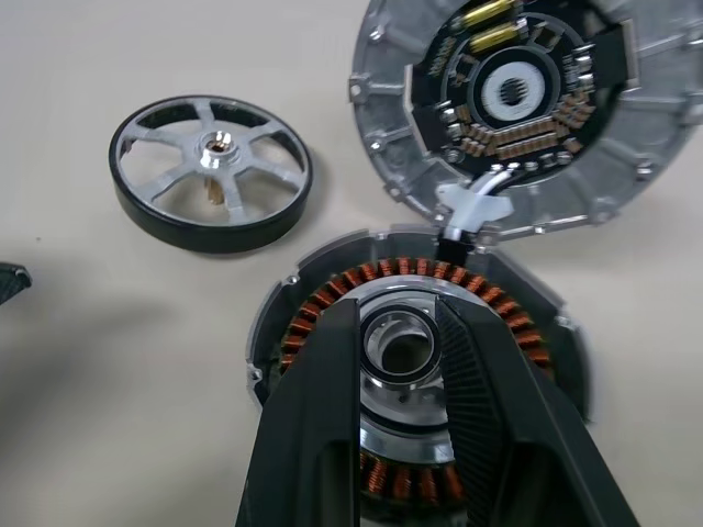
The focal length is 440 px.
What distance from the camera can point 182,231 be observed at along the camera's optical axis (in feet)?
0.541

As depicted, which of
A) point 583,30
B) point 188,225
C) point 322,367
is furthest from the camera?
point 188,225

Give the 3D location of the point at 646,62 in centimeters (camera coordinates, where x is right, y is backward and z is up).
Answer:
(7.6, -10.9, 5.1)

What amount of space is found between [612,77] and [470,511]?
112 millimetres

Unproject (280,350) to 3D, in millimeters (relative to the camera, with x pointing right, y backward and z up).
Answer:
(-19, -129, -26)

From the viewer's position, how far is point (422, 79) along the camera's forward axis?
0.128m

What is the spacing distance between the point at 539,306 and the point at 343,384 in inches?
3.58

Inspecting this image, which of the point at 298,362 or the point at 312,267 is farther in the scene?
the point at 312,267

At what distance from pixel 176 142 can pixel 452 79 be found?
11.7cm

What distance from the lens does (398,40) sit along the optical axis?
0.122m

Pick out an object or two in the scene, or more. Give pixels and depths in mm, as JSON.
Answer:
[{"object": "dark-rimmed silver spoked rotor", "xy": [211, 174], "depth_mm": 178}]

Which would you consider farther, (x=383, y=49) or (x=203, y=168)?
(x=203, y=168)

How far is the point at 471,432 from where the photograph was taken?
0.069 metres

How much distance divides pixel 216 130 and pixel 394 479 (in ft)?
0.512

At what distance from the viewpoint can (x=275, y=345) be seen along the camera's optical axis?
128 millimetres

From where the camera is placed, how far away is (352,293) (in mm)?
138

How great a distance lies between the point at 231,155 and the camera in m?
0.182

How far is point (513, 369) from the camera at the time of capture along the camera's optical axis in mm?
66
